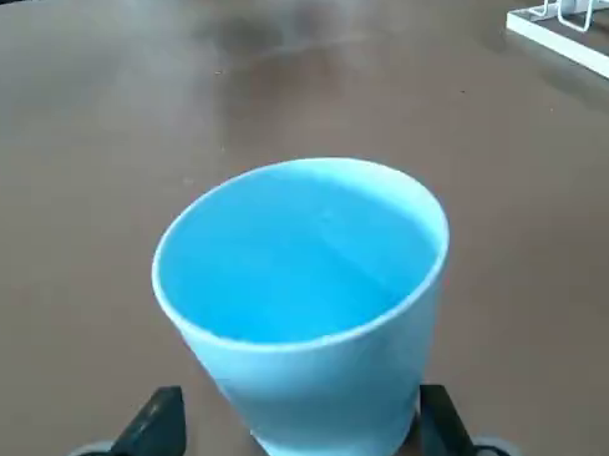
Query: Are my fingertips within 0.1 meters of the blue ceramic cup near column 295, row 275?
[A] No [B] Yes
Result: B
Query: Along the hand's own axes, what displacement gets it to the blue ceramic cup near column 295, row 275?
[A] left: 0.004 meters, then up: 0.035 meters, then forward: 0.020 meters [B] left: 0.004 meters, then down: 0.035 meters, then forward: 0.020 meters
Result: A
